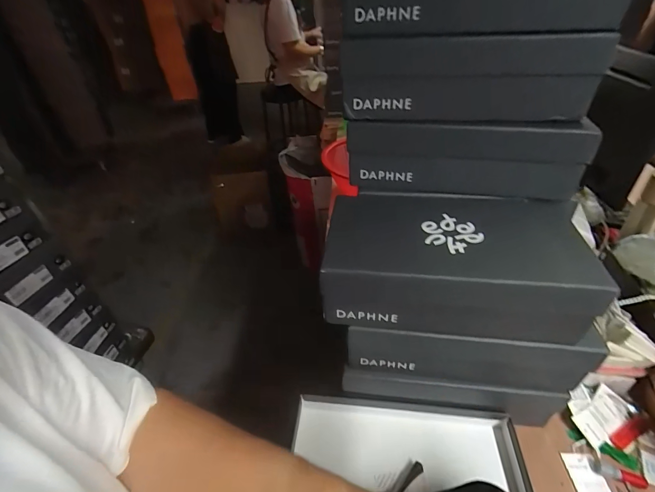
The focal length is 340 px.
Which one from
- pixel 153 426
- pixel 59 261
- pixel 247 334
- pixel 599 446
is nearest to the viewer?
pixel 153 426

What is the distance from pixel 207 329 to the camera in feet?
6.007

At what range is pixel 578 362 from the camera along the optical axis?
40.9 centimetres

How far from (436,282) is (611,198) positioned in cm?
73.3

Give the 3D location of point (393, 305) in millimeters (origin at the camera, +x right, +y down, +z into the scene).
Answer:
(77, 69, 399)

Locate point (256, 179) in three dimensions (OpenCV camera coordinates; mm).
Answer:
(-367, -345, 1777)

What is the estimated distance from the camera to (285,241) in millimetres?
1772

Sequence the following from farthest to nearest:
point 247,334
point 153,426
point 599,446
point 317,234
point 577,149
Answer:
1. point 247,334
2. point 317,234
3. point 599,446
4. point 577,149
5. point 153,426

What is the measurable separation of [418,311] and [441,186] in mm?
189

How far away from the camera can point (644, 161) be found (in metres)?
0.755

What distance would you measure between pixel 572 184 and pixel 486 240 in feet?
0.504

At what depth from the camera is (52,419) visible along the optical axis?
22.5cm

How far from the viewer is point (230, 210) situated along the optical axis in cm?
191.5

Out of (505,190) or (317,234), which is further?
(317,234)

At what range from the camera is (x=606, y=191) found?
819 mm

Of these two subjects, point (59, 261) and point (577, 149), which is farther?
point (59, 261)

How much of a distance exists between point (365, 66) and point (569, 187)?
0.307 metres

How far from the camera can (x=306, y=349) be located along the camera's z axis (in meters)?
1.744

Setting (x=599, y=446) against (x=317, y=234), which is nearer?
(x=599, y=446)

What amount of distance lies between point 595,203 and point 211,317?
1.703 m

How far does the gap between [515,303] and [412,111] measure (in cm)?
26.4

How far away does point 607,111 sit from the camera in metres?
0.713

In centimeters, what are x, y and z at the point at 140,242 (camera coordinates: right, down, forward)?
(-115.2, -2.1, 212.5)
